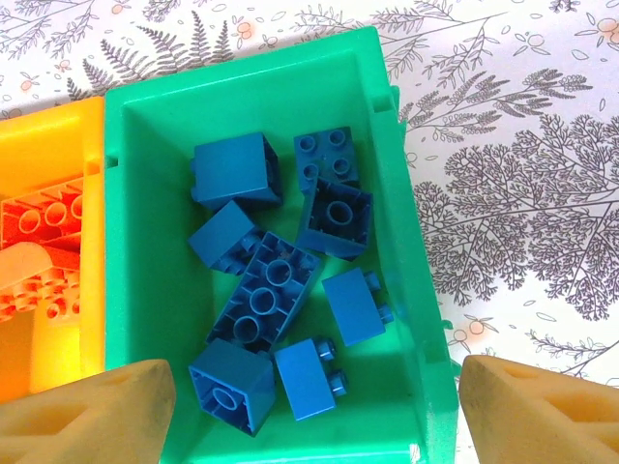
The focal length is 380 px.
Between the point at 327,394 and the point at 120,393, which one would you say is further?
the point at 327,394

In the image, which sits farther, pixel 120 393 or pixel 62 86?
pixel 62 86

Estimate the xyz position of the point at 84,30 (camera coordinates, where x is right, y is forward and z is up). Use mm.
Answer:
(-171, 281, 152)

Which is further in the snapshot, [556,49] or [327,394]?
[556,49]

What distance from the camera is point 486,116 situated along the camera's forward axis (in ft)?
0.69

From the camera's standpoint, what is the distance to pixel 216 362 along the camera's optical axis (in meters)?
0.16

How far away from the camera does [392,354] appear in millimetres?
191

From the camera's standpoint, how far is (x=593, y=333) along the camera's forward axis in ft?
0.59

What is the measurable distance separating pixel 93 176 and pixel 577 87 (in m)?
0.25

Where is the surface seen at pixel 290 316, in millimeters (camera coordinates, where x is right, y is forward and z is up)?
(-11, 183, -41)

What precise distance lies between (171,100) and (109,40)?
167 millimetres

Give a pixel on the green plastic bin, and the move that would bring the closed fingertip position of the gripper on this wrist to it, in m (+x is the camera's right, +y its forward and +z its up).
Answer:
(145,242), offset (-0.071, 0.064, 0.031)

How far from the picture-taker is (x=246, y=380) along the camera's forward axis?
0.16 m

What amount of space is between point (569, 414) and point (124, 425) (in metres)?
0.09

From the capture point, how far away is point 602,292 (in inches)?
7.15

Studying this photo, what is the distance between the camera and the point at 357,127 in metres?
0.19

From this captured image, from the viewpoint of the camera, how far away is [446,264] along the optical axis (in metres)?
0.20

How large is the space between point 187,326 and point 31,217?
0.11 metres
